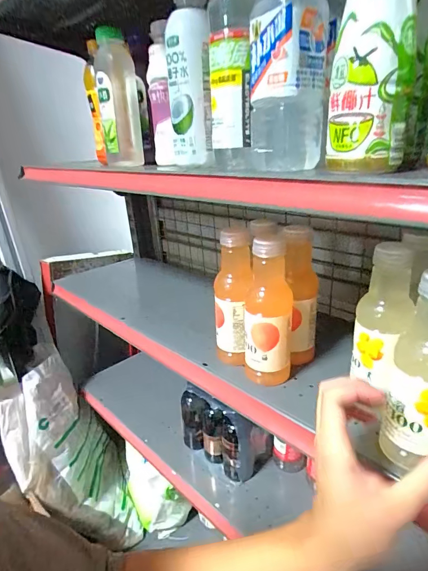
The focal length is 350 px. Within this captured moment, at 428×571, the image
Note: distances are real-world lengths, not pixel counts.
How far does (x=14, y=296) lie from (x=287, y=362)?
76.6 centimetres

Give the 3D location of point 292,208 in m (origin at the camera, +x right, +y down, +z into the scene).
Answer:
(0.070, -0.067, 0.310)

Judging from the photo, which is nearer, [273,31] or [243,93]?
[273,31]

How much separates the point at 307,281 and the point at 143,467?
73.2 cm

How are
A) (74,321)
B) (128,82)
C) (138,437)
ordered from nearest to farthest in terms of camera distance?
(128,82) → (138,437) → (74,321)

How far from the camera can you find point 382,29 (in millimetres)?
268

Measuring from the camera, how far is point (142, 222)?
104.9 cm

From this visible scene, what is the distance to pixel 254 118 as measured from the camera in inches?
15.47

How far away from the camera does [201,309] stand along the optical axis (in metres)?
0.779

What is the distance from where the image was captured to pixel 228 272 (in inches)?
19.17

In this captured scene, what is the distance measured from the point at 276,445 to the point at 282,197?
558 mm

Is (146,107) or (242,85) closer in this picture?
(242,85)

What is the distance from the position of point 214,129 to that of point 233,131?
0.084 feet

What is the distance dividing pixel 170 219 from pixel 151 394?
20.12 inches

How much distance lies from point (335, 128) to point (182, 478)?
27.75 inches

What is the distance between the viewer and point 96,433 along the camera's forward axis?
3.564 feet

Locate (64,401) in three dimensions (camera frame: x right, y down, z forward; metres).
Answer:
(-0.400, 0.310, 0.932)

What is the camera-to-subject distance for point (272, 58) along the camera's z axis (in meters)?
0.339

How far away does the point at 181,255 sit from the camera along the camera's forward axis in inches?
42.46

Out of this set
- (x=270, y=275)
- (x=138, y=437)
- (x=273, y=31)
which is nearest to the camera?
(x=273, y=31)

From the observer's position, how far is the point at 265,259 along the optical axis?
0.421 meters

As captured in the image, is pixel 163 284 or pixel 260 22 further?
pixel 163 284

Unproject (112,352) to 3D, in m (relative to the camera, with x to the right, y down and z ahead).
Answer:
(-0.339, 0.224, 1.171)
